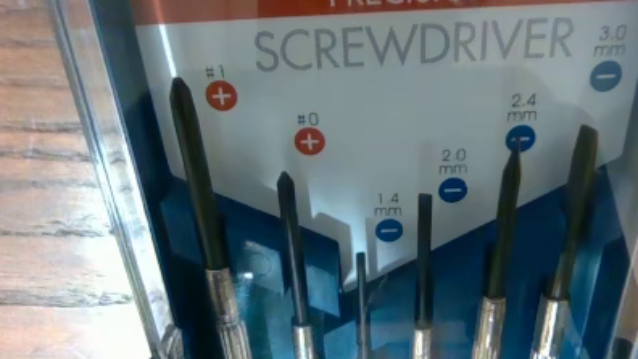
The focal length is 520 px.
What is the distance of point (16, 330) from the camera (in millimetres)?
123

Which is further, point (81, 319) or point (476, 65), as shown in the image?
point (81, 319)

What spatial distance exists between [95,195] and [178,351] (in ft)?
0.154

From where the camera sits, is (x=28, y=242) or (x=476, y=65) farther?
(x=28, y=242)

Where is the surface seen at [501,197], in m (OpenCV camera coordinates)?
(0.022, 0.002, 0.062)

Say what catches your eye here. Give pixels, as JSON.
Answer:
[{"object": "clear precision screwdriver case", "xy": [406, 193]}]

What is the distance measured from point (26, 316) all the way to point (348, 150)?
9.7cm

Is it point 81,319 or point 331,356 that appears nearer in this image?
point 331,356

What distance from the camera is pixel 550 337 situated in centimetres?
6.8

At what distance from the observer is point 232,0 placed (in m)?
0.056

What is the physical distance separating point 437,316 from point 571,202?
0.075ft

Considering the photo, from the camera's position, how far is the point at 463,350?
2.77 inches

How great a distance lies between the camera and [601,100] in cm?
5.8

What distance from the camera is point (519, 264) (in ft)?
0.214

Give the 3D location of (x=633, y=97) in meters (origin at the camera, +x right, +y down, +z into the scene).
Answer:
(0.037, -0.010, 0.058)

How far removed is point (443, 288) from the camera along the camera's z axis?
67mm

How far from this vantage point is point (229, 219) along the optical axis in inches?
2.58

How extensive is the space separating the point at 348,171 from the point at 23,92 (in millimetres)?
68
